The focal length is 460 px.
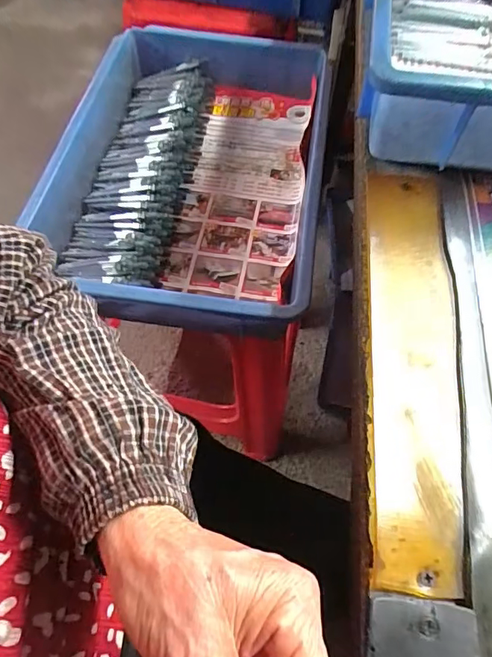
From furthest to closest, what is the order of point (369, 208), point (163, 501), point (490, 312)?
point (369, 208) > point (490, 312) > point (163, 501)

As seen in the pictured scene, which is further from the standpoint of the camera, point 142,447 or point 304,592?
point 142,447

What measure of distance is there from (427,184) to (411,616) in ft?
0.963

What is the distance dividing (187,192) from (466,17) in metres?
0.336

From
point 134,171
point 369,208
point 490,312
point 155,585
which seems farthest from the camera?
point 134,171

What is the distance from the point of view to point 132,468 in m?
0.214

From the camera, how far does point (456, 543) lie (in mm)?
235

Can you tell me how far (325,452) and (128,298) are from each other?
0.599 meters

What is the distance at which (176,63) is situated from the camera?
64.2 cm

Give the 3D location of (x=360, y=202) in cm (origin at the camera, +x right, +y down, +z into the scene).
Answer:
(9.1, -10.0, 36.7)

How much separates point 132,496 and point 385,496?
0.134 m

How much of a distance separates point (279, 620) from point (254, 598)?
0.039 ft

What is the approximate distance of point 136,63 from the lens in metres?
0.690

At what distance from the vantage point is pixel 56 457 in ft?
0.740

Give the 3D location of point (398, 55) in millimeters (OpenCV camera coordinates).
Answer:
(141, -253, 429)

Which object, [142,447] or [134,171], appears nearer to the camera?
[142,447]

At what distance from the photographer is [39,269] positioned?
0.299m

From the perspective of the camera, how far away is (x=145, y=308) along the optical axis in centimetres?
43.8

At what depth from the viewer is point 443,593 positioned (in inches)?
8.82

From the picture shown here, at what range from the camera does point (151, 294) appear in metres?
0.411

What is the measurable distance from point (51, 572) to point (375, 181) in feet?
1.144

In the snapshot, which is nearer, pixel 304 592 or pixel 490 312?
pixel 304 592

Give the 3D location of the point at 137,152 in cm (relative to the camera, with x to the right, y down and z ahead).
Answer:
(-13.3, -21.7, 56.8)
